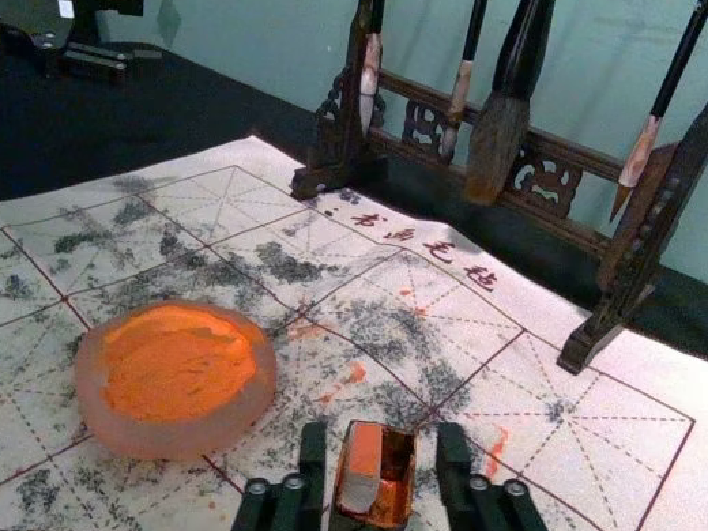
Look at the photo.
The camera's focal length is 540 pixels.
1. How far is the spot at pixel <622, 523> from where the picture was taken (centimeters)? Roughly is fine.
23 centimeters.
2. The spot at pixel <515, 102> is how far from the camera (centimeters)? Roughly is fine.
31 centimeters.
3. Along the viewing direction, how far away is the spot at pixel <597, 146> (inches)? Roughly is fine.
17 inches.
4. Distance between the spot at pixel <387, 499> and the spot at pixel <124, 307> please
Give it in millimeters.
198 millimeters.
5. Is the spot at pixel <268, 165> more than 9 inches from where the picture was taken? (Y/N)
Y.
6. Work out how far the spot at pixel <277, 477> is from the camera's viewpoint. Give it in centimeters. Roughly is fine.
23 centimeters.
